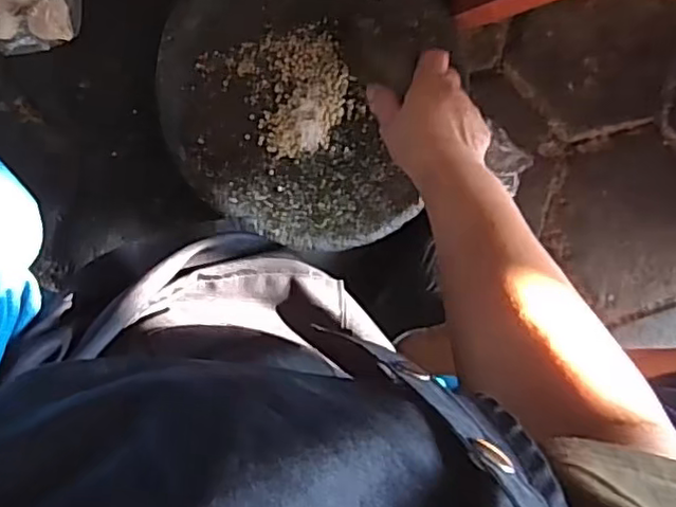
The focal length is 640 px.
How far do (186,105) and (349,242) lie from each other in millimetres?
201

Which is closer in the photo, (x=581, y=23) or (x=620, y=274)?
(x=581, y=23)

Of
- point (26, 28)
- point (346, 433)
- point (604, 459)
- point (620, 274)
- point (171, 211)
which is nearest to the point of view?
point (346, 433)

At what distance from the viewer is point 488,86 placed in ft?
2.395

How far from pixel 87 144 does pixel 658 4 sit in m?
0.643

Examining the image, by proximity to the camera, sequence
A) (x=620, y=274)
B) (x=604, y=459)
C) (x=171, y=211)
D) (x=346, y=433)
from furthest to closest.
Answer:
1. (x=620, y=274)
2. (x=171, y=211)
3. (x=604, y=459)
4. (x=346, y=433)

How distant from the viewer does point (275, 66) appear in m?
0.599

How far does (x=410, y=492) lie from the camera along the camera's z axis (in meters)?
0.211

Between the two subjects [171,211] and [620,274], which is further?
[620,274]

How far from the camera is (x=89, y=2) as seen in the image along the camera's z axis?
1.834ft

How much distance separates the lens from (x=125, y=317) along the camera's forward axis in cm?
33.6

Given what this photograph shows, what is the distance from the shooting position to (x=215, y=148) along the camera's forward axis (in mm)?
580

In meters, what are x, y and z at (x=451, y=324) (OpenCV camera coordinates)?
(0.066, 0.042, 0.443)

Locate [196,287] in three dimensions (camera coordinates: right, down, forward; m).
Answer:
(-0.088, 0.020, 0.388)

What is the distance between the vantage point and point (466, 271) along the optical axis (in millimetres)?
440

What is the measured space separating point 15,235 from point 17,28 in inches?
11.84

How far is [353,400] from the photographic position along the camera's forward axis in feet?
0.797

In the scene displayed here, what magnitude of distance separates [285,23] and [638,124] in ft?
1.428

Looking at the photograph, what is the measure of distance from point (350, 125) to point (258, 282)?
11.05 inches

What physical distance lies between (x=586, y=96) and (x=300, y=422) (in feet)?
2.177

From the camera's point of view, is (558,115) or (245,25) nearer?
(245,25)

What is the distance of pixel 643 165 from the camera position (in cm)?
80.9

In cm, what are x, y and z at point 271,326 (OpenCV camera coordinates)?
(-4.4, 4.3, 40.2)
